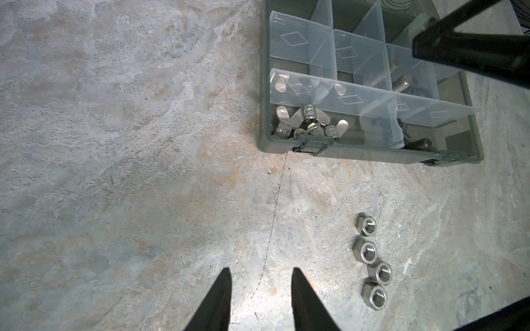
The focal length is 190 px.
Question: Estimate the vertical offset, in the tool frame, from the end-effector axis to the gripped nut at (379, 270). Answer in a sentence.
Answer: The up/down offset of the gripped nut at (379, 270) from the tool axis, in the gripper's frame, is 11.7 cm down.

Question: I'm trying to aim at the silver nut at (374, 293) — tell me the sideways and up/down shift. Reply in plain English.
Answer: 13.5 cm to the right and 13.3 cm down to line up with the silver nut at (374, 293).

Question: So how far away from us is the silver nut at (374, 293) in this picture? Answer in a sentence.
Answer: It's roughly 22.0 cm from the lens.

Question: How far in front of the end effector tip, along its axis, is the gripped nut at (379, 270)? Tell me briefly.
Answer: About 8.8 cm along the axis.

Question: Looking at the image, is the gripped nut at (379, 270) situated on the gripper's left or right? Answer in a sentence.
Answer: The answer is right.

